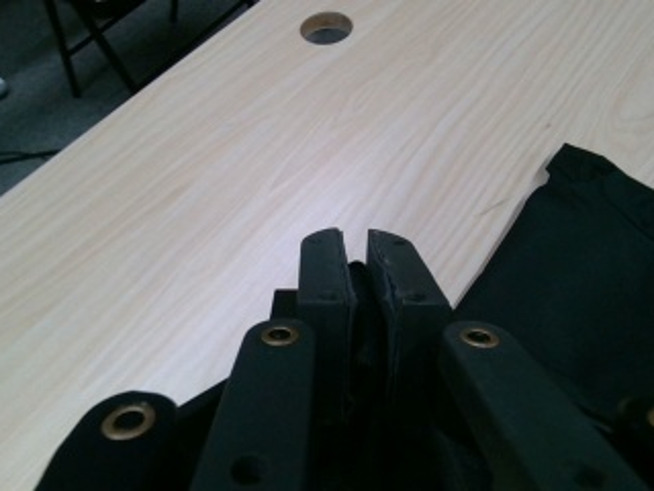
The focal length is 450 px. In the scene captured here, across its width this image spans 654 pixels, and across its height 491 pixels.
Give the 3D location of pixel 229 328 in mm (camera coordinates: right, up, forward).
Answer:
(-61, -52, 275)

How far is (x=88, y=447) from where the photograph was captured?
5.4 cm

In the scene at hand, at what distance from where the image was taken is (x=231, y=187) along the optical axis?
33.0 cm

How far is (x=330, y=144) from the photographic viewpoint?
0.34m

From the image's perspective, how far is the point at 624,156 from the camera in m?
0.32

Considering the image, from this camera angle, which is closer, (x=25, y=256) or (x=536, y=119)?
(x=25, y=256)

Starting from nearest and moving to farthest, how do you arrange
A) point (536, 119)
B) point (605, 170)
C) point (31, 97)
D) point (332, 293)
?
point (332, 293) < point (605, 170) < point (536, 119) < point (31, 97)

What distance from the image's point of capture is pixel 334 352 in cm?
8.3

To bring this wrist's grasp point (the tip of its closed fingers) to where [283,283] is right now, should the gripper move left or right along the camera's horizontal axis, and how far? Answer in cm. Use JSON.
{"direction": "left", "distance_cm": 3.5}

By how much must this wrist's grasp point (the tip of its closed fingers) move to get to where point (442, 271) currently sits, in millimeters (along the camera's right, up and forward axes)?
(67, -9, 171)

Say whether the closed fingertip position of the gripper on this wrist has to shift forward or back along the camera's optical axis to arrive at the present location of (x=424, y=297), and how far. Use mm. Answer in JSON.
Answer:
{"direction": "back", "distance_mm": 31}

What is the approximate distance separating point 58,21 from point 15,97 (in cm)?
45.9

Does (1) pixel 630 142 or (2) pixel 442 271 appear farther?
(1) pixel 630 142

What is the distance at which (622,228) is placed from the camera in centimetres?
28.9

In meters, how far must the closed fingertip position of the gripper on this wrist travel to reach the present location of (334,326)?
0.03

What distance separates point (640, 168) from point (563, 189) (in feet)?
0.19

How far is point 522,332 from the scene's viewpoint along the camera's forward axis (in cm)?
25.9

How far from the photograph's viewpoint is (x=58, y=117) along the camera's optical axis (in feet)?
4.19

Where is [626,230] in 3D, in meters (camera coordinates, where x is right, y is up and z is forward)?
(0.192, 0.010, 0.289)

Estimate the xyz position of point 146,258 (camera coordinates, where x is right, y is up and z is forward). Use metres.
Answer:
(-0.126, -0.009, 0.305)

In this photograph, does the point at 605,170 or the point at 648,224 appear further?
the point at 605,170

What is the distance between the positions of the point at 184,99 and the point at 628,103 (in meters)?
0.36

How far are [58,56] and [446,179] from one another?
5.164 ft

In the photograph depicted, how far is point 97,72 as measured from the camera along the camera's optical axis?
53.69 inches

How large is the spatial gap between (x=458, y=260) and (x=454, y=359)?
22.7cm

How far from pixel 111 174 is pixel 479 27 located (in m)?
0.34

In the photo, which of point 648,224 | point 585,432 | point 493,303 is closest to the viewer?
point 585,432
